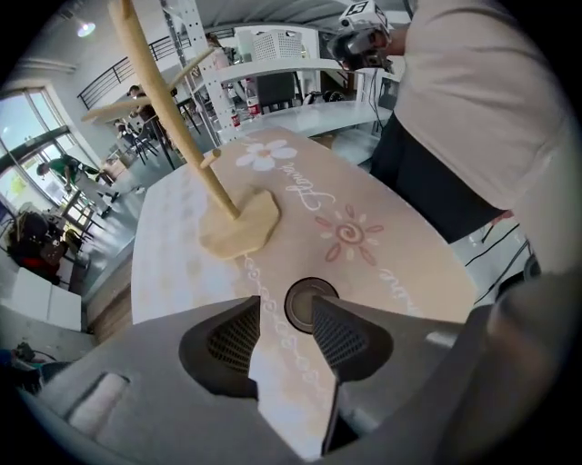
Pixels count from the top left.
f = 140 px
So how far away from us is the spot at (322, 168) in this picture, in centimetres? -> 31.1
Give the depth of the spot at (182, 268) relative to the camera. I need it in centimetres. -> 21.6
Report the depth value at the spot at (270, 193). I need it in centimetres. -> 26.9
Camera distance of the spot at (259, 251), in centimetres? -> 21.9
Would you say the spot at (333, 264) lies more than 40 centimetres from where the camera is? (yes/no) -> No.
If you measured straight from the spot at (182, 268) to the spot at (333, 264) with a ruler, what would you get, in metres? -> 0.266
